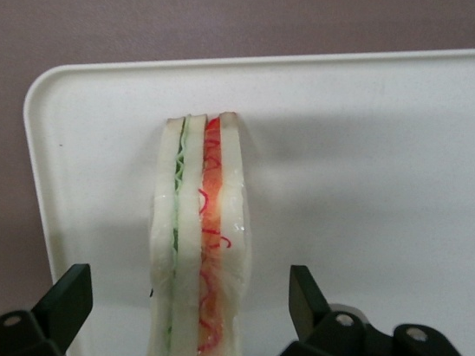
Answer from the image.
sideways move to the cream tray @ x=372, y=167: 117 millimetres to the right
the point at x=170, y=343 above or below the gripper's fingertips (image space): below
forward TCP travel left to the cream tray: 70 millimetres
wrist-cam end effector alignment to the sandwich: 3 millimetres to the right; 16 millimetres up
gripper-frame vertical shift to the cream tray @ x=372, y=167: 37 millimetres up
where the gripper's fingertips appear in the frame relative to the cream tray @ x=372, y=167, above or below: below
